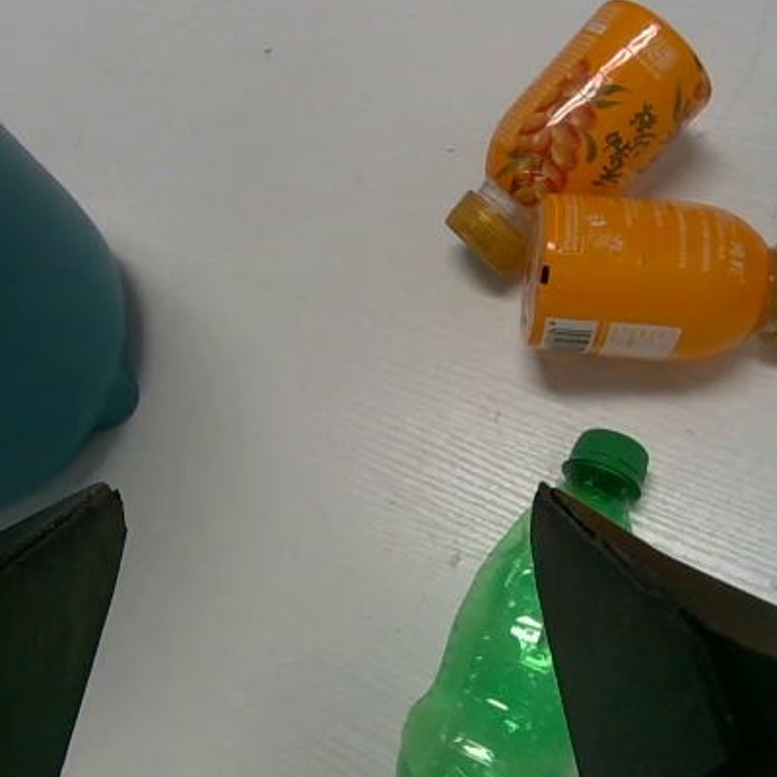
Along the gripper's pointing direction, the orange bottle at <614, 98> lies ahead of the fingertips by 21.8 cm.
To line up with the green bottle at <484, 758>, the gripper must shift right.
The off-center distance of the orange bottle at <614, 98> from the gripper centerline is 11.0 cm to the right.
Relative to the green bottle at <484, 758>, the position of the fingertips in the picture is higher.
